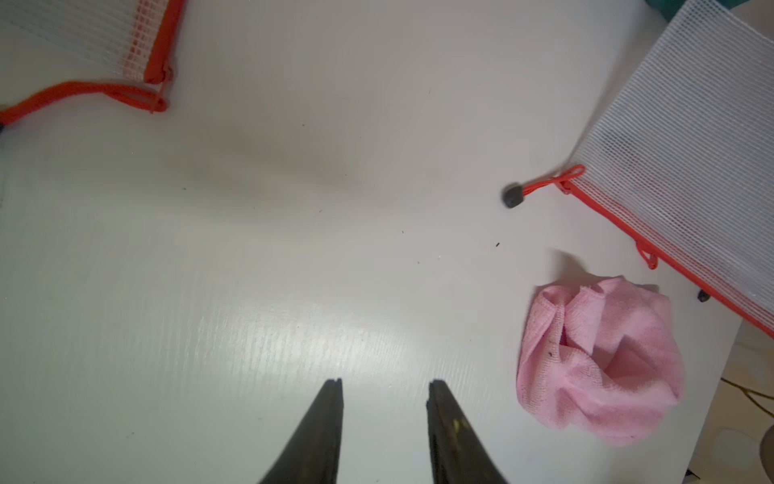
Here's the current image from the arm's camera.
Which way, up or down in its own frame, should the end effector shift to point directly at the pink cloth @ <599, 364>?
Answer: down
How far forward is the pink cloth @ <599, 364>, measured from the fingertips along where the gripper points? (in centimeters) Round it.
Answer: 13
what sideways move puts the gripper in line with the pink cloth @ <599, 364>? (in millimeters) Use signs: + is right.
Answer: 224
